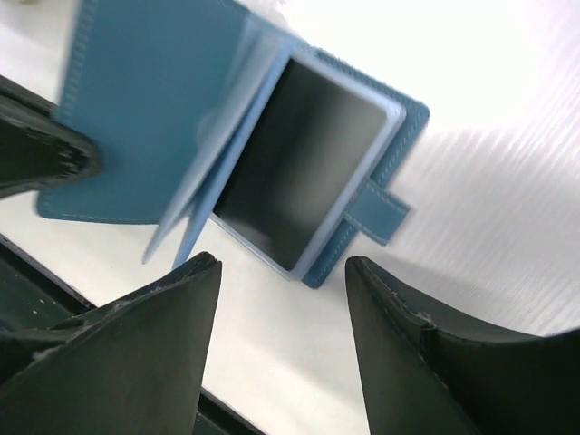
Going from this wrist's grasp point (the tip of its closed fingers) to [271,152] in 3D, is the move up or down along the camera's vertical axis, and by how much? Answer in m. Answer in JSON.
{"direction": "up", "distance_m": 0.049}

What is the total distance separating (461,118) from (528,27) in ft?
0.13

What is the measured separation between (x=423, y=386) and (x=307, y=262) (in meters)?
0.12

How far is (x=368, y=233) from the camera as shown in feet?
0.56

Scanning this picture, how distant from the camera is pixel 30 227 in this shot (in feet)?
0.85

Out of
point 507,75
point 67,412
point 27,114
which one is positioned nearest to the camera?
point 67,412

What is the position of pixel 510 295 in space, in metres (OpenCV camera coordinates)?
(0.100, 0.036, 0.157)

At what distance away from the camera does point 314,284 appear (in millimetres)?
188

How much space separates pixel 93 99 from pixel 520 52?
16.3cm

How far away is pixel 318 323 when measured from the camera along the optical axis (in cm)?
19.4

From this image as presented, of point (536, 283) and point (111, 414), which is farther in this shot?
point (536, 283)

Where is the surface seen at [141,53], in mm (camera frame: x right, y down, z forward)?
(-54, -60, 130)

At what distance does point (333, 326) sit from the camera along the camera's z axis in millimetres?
191

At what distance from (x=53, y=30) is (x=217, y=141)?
0.15 metres

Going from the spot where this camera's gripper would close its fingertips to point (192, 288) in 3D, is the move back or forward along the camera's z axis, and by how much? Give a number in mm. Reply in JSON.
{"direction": "back", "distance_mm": 43}

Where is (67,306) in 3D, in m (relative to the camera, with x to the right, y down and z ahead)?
(-0.163, 0.068, 0.261)

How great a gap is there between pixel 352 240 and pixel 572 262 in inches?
3.62

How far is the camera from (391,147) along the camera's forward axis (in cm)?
16.0

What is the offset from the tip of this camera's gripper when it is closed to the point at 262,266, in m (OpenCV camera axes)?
(-0.012, 0.010, 0.049)

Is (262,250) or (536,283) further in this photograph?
(262,250)

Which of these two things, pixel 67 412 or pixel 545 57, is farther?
pixel 545 57

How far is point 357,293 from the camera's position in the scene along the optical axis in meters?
0.12

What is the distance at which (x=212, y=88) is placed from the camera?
155 mm

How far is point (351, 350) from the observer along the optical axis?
190 mm

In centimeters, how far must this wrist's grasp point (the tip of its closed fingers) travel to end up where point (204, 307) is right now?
4.0

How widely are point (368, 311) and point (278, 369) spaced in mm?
121

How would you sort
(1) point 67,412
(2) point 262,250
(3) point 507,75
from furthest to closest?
(2) point 262,250 → (3) point 507,75 → (1) point 67,412
